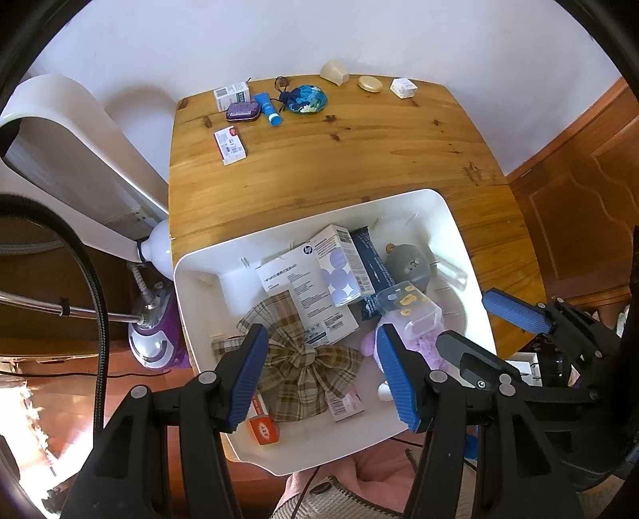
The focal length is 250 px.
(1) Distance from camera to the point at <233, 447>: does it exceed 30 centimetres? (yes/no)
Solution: no
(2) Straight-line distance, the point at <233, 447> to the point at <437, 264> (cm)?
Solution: 31.6 centimetres
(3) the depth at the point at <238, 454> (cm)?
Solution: 17.1 centimetres
